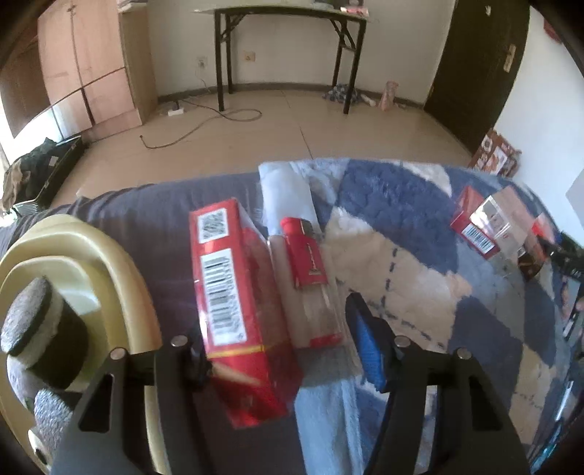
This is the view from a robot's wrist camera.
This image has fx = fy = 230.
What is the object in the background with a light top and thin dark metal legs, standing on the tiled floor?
A table
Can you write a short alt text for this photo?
A robot gripper reaches toward packaged items on a blue and white patterned cloth beside a round container.
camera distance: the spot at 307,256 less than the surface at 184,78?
Yes.
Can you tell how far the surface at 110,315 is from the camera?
Approximately 89 millimetres.
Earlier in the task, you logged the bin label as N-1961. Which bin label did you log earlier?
N-1961
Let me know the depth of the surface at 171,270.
Approximately 130 millimetres.
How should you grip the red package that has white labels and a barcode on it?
Gently, without crushing it
